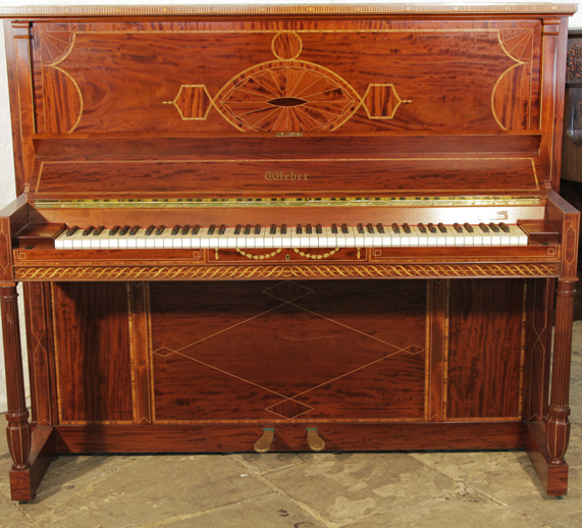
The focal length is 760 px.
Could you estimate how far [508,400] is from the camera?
2.86 m

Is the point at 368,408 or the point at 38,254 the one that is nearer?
the point at 38,254

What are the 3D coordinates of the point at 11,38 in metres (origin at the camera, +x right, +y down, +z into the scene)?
(-0.95, -0.76, 2.57)

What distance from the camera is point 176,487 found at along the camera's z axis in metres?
2.68

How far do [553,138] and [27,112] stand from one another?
182cm

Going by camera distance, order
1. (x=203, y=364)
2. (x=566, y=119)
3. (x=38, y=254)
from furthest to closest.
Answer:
(x=566, y=119) > (x=203, y=364) > (x=38, y=254)

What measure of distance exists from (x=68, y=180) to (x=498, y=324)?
1603 millimetres

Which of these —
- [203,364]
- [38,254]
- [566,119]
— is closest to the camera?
[38,254]

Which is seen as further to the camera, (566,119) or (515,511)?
(566,119)

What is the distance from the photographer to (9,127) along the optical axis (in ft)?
10.1

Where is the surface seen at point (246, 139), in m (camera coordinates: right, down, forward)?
(-0.15, -0.43, 2.62)

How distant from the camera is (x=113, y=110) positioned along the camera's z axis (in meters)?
2.63

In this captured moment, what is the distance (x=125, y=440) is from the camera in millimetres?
2887

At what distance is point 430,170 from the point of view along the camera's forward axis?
260 cm

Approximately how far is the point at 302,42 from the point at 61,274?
1112 millimetres

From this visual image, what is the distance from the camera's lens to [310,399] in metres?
2.86

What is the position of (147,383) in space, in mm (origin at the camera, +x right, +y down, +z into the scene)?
(-530, 442, 2830)

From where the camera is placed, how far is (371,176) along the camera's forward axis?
8.55ft

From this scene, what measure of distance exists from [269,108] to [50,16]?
0.79 m

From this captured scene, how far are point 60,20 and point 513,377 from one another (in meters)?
2.04

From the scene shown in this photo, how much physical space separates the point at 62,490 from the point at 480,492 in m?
1.44

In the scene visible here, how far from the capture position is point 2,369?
10.8 feet

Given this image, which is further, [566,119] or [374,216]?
[566,119]
